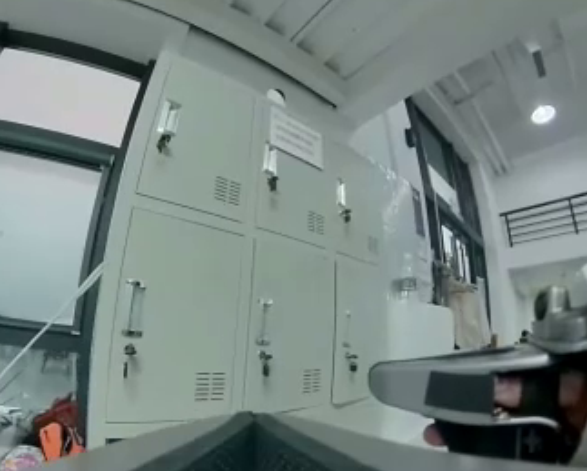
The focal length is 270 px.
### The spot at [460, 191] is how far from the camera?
About 495.9 cm

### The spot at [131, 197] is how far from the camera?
About 50.1 cm

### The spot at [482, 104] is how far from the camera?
About 477.4 cm

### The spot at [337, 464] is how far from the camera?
About 6.3 cm

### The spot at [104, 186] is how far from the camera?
About 108.3 cm

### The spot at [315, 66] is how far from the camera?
About 178.2 cm

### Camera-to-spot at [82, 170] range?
About 105.8 cm

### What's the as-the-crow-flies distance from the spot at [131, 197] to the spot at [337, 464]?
About 57.3 cm

